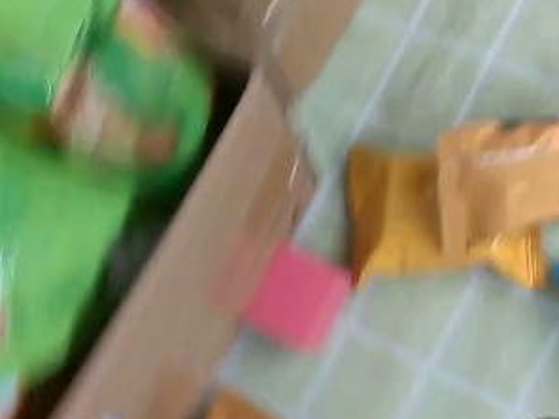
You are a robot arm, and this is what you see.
> what is distance of point (476,199) to the camera
Roughly is fine. Tell me briefly.
54cm, roughly.
> Can you measure point (401,221) to point (0,380)? Roughly is fine. Tell me briefly.
Estimated: 22cm.
> Is point (401,221) out past 40cm from the camera? (yes/no)
yes
> Is point (331,155) nearer the camera than point (0,380), or is it the reverse? Tell me briefly.
Point (0,380) is nearer the lens.
